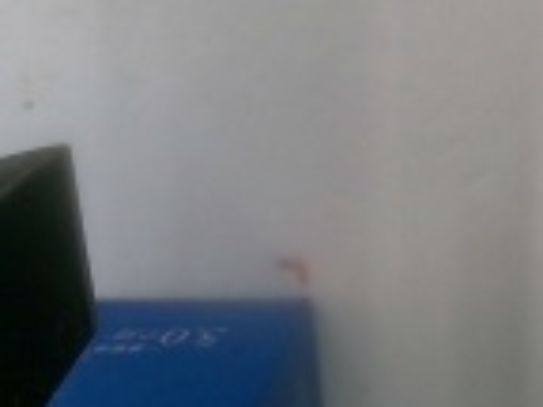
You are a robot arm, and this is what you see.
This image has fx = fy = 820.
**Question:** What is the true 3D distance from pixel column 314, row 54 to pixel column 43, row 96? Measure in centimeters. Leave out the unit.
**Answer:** 8.3

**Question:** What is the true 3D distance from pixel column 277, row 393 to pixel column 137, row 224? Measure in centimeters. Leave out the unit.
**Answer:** 7.7

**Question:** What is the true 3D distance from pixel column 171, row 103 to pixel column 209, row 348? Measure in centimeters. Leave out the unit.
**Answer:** 7.2

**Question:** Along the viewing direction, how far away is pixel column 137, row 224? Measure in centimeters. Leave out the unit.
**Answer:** 26.0

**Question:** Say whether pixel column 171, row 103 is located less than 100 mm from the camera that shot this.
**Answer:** Nope.

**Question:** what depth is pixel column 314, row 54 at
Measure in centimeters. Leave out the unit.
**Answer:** 23.1

